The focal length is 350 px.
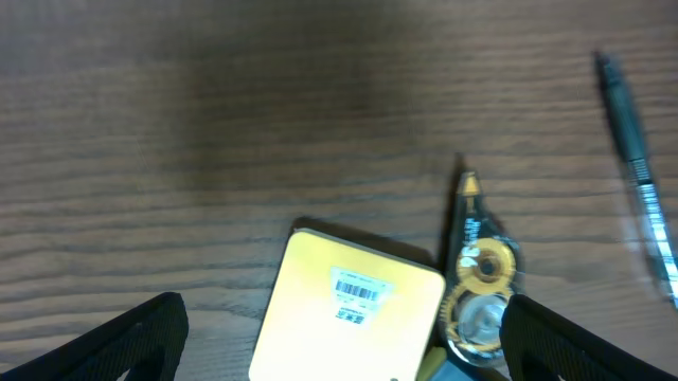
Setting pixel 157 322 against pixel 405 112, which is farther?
pixel 405 112

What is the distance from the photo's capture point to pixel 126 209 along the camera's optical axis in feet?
0.566

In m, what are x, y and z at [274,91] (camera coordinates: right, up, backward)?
(-0.034, 0.050, -0.174)

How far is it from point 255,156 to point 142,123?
59 millimetres

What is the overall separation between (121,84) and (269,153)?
8.1cm

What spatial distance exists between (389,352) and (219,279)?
93mm

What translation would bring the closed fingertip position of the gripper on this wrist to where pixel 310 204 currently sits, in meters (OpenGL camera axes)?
(-0.015, 0.027, -0.082)

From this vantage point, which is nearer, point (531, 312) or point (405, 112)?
point (531, 312)

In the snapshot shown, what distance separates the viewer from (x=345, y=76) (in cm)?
17.5

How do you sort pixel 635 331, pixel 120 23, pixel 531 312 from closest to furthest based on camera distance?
1. pixel 531 312
2. pixel 120 23
3. pixel 635 331

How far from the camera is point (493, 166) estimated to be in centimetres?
18.1

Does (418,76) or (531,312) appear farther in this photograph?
(418,76)

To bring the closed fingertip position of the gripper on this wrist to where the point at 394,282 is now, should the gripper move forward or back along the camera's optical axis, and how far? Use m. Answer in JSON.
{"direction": "forward", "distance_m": 0.073}

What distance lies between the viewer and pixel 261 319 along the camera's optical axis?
0.179 m

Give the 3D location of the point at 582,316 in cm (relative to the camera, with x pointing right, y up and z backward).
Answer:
(13.3, -7.0, -18.8)

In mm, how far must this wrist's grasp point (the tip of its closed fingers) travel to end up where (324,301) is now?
75

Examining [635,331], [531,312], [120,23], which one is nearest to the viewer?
[531,312]

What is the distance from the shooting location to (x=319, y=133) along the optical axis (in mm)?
176

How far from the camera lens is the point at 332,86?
175mm

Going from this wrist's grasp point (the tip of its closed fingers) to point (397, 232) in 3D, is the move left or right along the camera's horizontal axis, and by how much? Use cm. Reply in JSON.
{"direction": "right", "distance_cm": 3.0}

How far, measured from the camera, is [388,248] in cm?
18.0

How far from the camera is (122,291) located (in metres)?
0.174

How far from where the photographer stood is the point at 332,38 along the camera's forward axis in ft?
0.570

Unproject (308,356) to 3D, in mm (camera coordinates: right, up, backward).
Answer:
(-16, -81, -169)

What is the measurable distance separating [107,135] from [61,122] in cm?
2.3

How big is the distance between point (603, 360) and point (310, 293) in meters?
0.124

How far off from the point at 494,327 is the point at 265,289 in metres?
0.118
